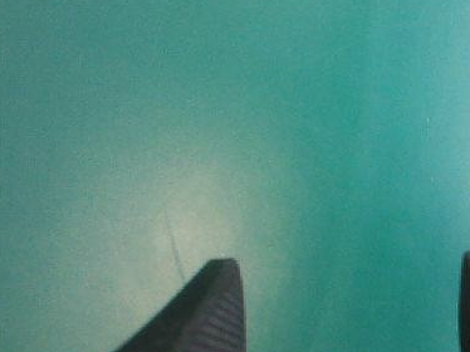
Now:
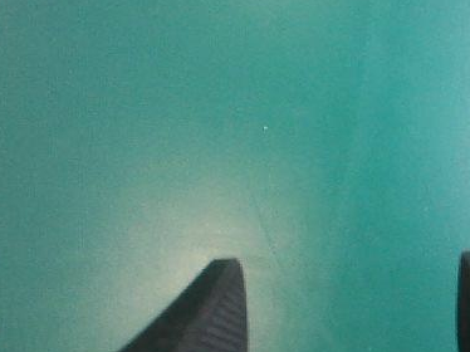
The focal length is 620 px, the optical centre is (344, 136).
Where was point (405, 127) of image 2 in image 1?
[395, 276]
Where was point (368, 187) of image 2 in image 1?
[345, 349]
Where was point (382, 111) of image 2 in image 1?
[368, 252]
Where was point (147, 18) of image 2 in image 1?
[81, 104]
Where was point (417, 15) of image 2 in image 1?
[418, 133]
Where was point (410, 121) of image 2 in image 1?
[401, 268]
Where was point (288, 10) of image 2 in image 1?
[257, 111]
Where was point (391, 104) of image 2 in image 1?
[379, 245]
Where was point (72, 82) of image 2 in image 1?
out of view
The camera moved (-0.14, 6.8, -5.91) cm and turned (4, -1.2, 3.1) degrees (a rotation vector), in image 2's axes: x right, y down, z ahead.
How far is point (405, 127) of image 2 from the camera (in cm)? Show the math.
Same point in image 1: (395, 276)
Lens distortion: small
Corrected for the turn = (395, 276) rotated by (-4, 1.2, -3.1) degrees = (418, 319)
Shift in y = 319 - 127 = 192 px
Pixels from centre = 319 - 136 = 183 px
Depth = (focal length * move down - pixels from centre * move ahead) / shift = (620 * 6.8 - 183 * (-5.91)) / 192 = (4216 - (-1081.53)) / 192 = 5297.53 / 192 = 27.6 cm
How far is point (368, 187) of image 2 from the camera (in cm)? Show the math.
Same point in image 1: (345, 349)
Lens distortion: small
Corrected for the turn = (345, 349) rotated by (-4, 1.2, -3.1) degrees = (371, 398)
Shift in y = 398 - 187 = 211 px
Pixels from centre = 398 - 136 = 262 px
Depth = (focal length * move down - pixels from centre * move ahead) / shift = (620 * 6.8 - 262 * (-5.91)) / 211 = (4216 - (-1548.42)) / 211 = 5764.42 / 211 = 27.3 cm
